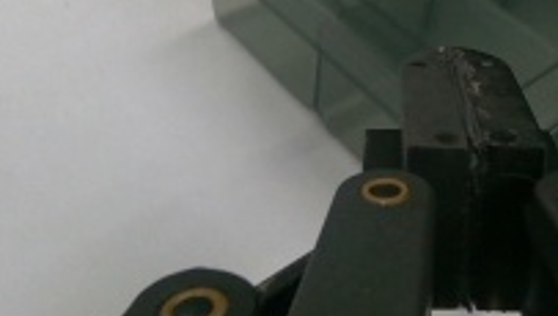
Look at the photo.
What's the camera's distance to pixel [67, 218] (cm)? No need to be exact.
I'd say 17 cm.
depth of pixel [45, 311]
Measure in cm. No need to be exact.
Its depth is about 16 cm.
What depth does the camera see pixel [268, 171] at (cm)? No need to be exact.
That's 18 cm.
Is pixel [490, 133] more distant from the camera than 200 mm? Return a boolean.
false
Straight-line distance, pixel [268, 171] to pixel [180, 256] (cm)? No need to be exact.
My estimate is 4 cm.
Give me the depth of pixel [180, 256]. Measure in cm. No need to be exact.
Maybe 17 cm.
